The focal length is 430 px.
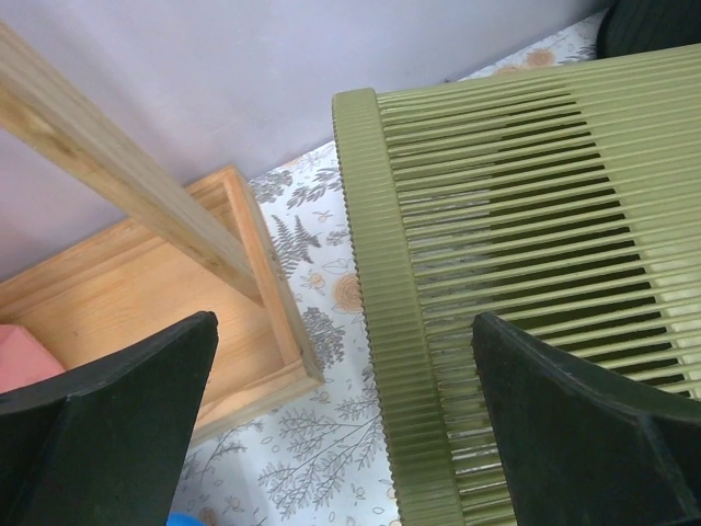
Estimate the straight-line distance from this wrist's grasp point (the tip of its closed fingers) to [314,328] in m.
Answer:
0.26

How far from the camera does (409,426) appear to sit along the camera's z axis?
0.429ft

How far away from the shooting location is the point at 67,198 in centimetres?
41.1

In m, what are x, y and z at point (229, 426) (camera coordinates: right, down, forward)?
(-0.112, 0.143, 0.384)

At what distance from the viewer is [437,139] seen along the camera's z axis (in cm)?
17.7

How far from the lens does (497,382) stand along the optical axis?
0.415 feet

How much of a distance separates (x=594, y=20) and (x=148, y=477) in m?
0.58

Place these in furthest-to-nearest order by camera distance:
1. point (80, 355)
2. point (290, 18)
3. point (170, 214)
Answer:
point (80, 355), point (290, 18), point (170, 214)

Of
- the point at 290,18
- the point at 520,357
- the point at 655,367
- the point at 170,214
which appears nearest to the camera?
the point at 520,357

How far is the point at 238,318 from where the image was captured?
42.3 centimetres

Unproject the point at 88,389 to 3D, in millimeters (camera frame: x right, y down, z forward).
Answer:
(-51, 23, 81)

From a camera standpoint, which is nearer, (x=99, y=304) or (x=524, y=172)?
(x=524, y=172)

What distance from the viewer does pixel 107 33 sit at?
0.30 m

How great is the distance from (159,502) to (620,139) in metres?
0.21

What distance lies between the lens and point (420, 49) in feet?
1.41

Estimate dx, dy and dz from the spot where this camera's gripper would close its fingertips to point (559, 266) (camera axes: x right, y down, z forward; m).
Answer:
(0.080, -0.019, 0.007)

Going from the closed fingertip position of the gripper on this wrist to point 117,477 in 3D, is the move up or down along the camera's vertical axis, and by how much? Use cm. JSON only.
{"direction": "down", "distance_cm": 2.5}

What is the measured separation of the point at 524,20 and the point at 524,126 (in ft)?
1.18

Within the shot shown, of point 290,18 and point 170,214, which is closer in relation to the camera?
point 170,214

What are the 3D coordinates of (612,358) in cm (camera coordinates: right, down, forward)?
(9.1, 3.1, 14.8)

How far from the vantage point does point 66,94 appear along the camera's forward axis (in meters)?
0.20

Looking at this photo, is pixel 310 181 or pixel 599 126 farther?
pixel 310 181

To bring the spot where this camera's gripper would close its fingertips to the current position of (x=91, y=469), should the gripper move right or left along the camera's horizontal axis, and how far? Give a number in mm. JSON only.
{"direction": "left", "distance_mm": 46}

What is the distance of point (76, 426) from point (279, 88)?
38.6 cm

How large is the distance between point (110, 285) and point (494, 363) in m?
0.46

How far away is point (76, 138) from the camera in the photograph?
197 mm

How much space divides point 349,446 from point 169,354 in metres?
0.28
